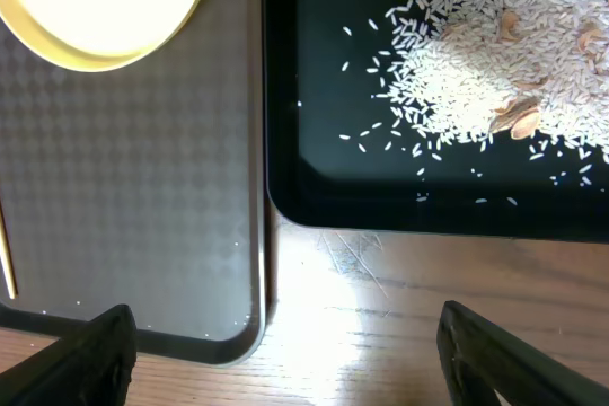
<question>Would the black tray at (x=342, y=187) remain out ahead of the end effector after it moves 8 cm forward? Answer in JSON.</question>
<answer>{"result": true}</answer>
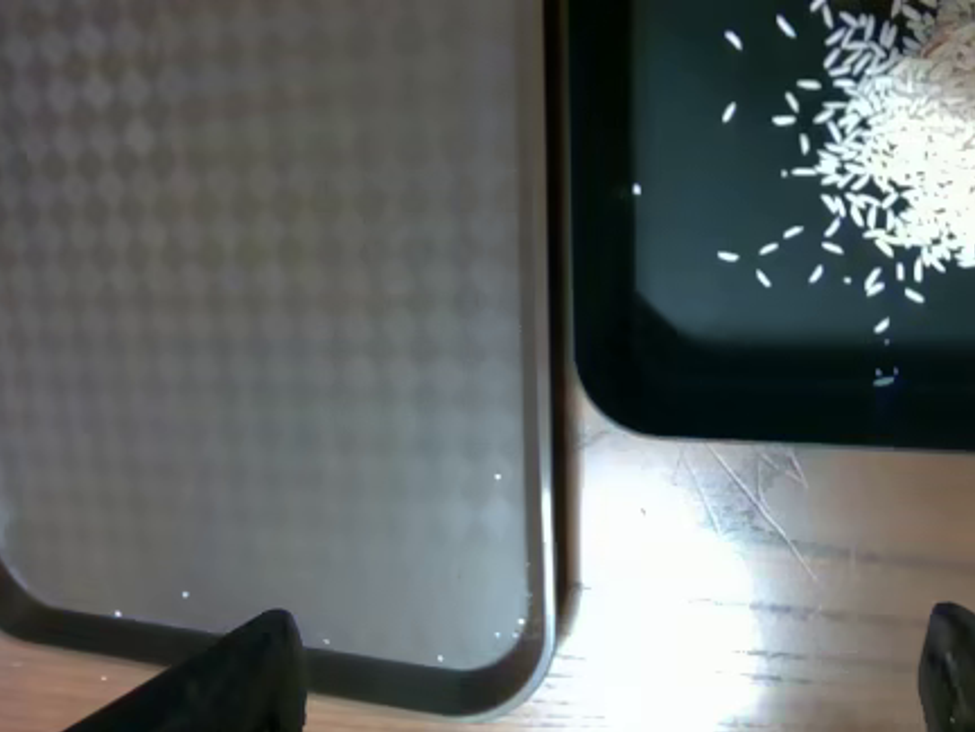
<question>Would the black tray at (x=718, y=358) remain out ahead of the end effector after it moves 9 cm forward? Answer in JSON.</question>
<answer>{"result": true}</answer>
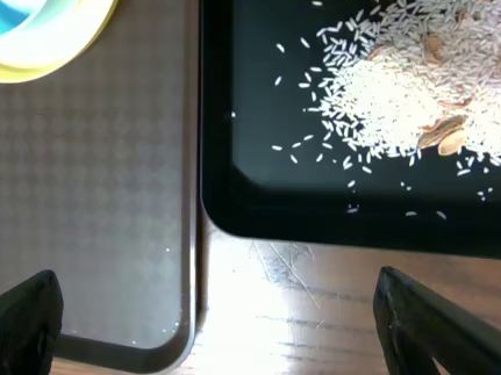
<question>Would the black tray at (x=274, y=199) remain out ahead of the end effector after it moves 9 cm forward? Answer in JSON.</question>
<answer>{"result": true}</answer>
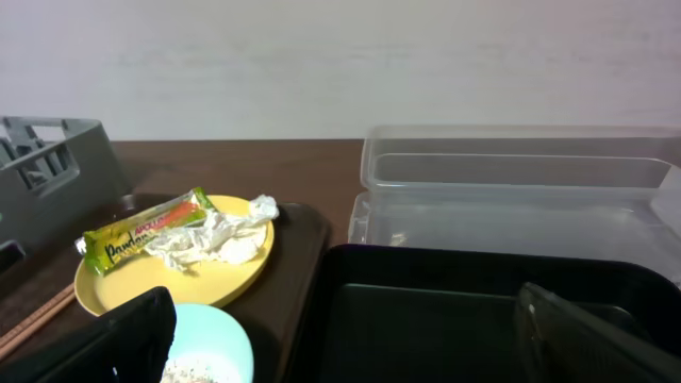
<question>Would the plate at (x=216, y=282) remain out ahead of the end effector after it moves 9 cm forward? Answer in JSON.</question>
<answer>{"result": true}</answer>
